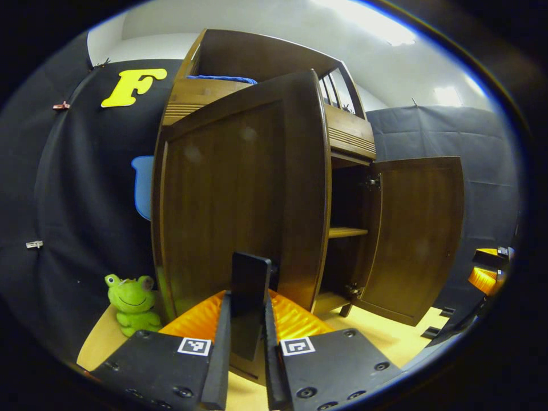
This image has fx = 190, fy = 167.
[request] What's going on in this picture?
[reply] A fisheye view shows a gripper in front of a brown wooden cabinet with open doors, with a green frog toy to the left and dark cloth hanging around the room.
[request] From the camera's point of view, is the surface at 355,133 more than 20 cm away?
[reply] yes
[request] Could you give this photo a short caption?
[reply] A robot gripper faces a dark wooden cabinet with its doors open.
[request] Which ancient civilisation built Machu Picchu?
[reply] Machu Picchu was built by the Inca.
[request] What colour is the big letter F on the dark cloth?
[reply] The letter F is yellow.
